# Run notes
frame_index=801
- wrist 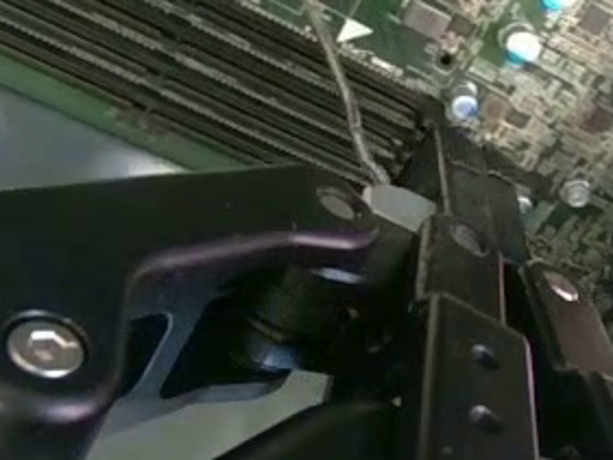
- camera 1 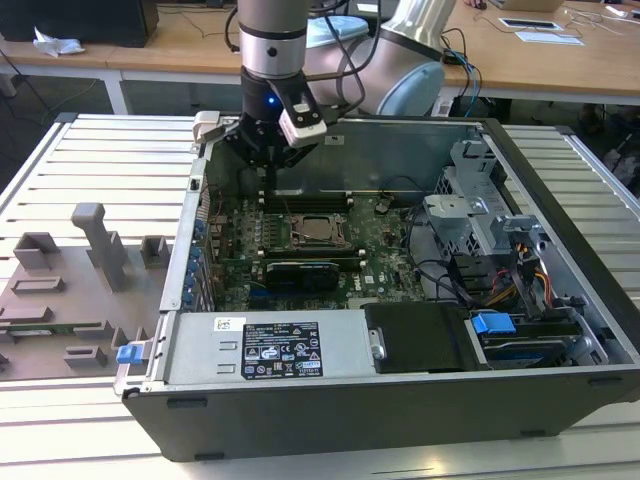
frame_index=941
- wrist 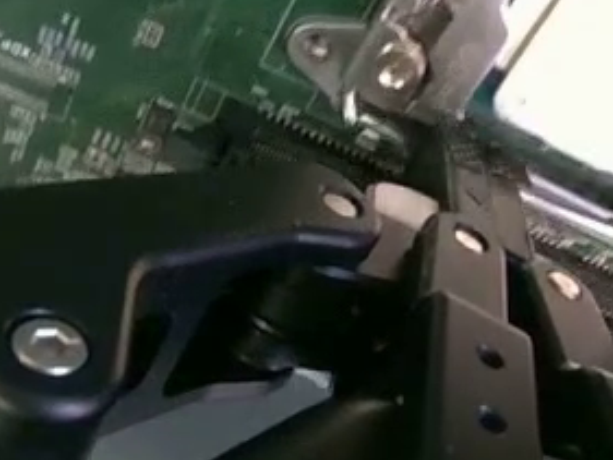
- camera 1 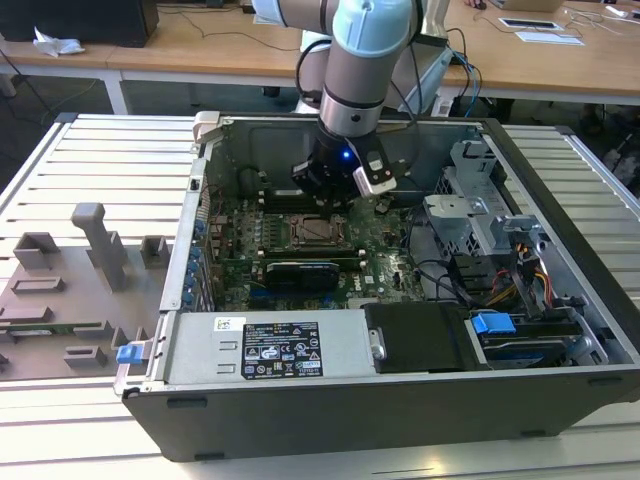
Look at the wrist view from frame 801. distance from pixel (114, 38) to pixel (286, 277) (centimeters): 12.6
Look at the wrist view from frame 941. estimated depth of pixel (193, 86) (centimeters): 15.3
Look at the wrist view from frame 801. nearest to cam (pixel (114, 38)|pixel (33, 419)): pixel (33, 419)
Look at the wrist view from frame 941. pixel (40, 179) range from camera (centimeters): 16.9
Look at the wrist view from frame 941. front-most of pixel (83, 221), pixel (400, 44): pixel (83, 221)
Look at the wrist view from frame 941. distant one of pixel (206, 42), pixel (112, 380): pixel (206, 42)
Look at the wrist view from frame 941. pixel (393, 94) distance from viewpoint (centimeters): 14.4
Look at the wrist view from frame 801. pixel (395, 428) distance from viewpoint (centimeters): 8.4
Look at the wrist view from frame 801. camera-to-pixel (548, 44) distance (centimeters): 20.5
